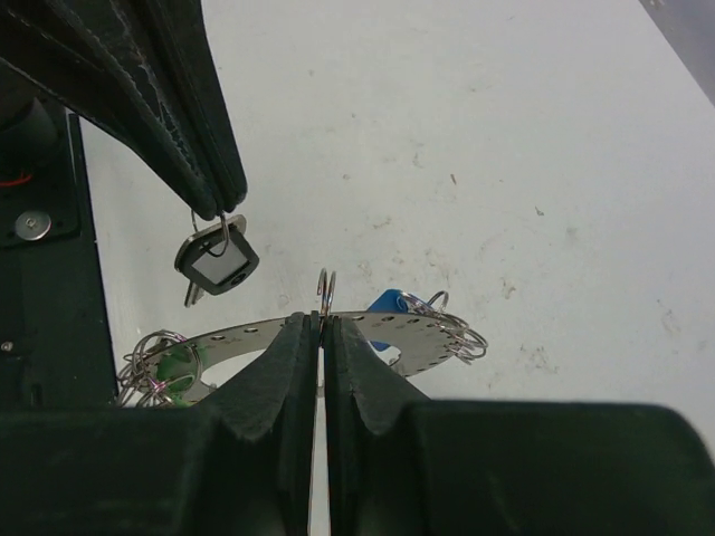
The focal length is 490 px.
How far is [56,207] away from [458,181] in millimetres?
381

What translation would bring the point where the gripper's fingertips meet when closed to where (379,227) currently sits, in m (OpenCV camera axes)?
(0.032, -0.057, 0.316)

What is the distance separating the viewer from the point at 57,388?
1.192ft

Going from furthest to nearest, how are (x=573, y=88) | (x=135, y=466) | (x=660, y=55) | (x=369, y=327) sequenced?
(x=660, y=55)
(x=573, y=88)
(x=369, y=327)
(x=135, y=466)

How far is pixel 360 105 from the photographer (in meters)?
0.517

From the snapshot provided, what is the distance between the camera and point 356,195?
475mm

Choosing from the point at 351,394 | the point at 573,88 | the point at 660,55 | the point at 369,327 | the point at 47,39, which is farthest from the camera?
the point at 660,55

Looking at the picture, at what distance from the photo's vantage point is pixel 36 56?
115 mm

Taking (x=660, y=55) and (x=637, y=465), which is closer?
(x=637, y=465)

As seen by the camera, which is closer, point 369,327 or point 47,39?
point 47,39

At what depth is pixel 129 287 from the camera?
0.406 m

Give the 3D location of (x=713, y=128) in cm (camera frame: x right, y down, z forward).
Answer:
(41.3, -16.2, 58.1)

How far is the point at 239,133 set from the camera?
48.3 cm

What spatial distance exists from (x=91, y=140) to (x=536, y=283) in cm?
45.0

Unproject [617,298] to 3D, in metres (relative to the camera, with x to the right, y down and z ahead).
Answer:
(0.247, 0.029, 0.474)

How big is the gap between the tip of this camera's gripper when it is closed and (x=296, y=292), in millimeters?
282

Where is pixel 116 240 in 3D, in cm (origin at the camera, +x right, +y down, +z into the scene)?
(-21.5, -2.4, 42.0)

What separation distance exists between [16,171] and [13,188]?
1.5 centimetres

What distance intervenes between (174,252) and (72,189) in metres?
0.113

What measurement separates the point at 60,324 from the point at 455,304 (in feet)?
1.107

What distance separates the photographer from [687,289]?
490mm

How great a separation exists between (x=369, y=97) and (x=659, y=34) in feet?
1.329

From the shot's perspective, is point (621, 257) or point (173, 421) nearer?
point (173, 421)

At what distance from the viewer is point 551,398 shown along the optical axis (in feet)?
1.399

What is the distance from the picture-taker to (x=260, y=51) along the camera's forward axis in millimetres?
526

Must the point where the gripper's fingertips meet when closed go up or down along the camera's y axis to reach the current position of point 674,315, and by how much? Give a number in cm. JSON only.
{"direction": "down", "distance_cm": 2.7}

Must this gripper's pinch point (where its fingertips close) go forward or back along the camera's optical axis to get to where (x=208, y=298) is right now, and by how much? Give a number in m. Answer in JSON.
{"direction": "forward", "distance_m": 0.264}
